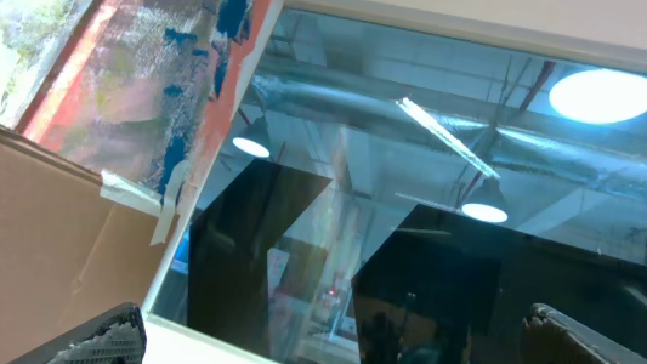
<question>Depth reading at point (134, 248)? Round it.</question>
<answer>0.79 m</answer>
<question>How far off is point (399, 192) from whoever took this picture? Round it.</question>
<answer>0.93 m</answer>
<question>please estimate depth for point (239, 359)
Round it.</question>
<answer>0.83 m</answer>
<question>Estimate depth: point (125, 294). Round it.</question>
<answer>0.80 m</answer>
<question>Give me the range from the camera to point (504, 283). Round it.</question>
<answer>0.83 m</answer>
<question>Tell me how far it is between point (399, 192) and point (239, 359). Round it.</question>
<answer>0.51 m</answer>
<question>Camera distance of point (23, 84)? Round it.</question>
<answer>0.51 m</answer>
